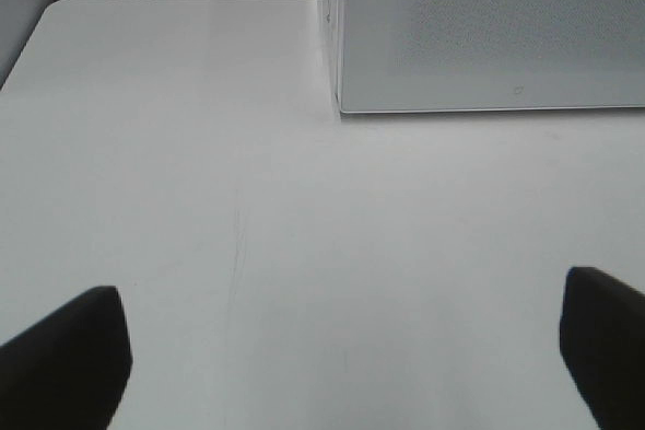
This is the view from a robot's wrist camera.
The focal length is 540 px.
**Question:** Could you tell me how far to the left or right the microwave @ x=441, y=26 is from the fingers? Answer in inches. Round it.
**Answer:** About 3 in right.

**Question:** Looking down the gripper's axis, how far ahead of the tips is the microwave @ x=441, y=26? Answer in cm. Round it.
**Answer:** Approximately 39 cm.

